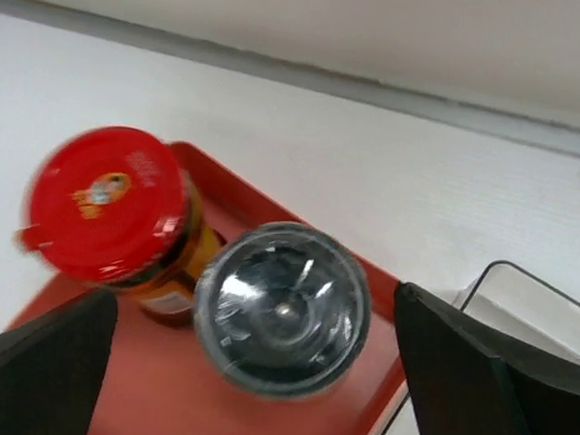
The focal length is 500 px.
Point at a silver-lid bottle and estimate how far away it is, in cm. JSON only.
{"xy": [281, 310], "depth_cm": 17.6}
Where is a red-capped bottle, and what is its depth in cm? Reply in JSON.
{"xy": [106, 206], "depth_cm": 18.9}
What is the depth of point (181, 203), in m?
0.190
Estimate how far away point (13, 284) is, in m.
0.333
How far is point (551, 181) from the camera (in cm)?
31.8
